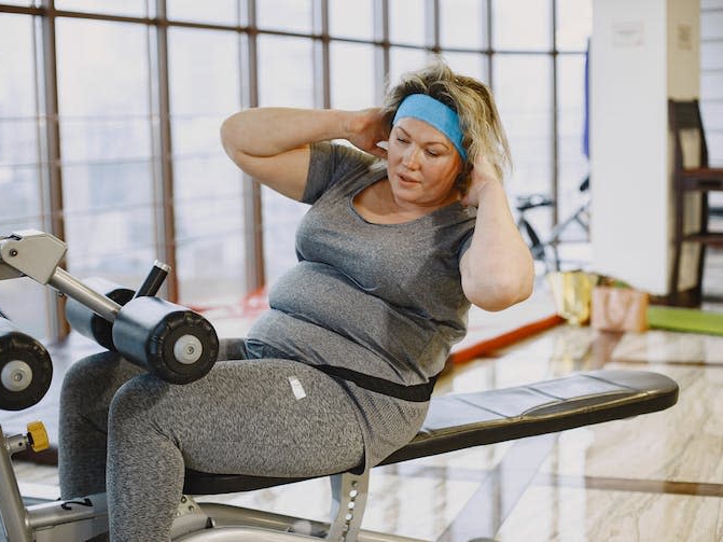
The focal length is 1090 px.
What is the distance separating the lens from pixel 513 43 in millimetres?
7703

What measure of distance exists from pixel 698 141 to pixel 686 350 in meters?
1.68

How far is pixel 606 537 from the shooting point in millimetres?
2492

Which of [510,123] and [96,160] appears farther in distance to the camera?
[510,123]

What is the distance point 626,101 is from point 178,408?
14.1ft

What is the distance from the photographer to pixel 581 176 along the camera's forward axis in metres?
8.22

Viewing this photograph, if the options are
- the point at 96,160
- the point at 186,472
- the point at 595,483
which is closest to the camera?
the point at 186,472

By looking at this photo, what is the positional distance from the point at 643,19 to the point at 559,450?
3013 millimetres

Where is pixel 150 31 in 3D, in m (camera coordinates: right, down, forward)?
(-1.01, -1.14, 5.20)

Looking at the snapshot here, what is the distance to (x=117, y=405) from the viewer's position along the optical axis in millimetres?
1701

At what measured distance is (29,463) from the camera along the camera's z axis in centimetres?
308

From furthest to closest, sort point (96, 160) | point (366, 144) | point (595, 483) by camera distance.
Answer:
point (96, 160)
point (595, 483)
point (366, 144)

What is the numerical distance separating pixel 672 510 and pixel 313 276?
1.21 meters

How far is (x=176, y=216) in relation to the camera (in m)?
5.50

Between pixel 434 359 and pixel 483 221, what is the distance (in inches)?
11.2

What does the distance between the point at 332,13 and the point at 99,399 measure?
479 centimetres

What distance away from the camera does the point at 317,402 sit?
6.01 ft

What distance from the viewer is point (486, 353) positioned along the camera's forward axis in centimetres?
448

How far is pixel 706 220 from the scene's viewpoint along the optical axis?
5.83m

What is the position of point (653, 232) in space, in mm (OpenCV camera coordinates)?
(1487, -197, 5522)

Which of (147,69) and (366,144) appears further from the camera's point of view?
(147,69)

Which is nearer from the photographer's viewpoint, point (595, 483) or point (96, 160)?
point (595, 483)

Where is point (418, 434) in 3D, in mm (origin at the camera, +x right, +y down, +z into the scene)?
(104, 299, 1983)
